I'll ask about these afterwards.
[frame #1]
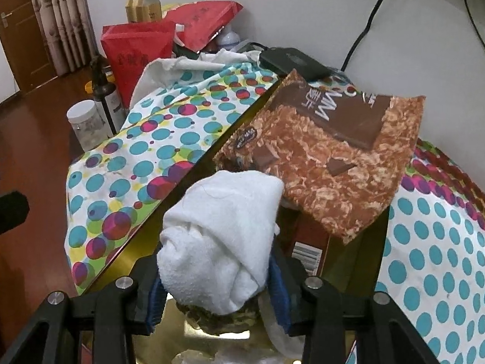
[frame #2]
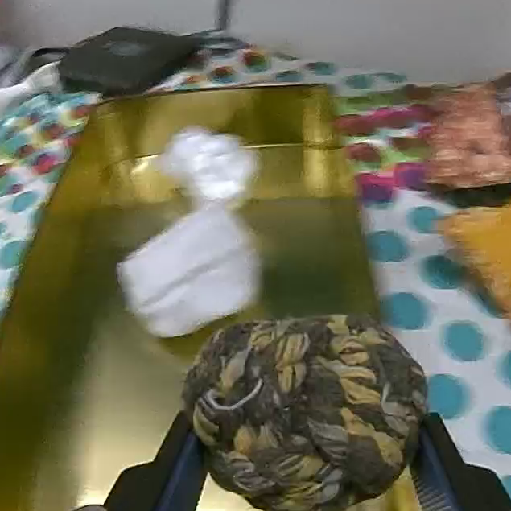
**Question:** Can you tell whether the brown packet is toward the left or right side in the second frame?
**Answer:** right

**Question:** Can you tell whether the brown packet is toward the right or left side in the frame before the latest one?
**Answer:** right

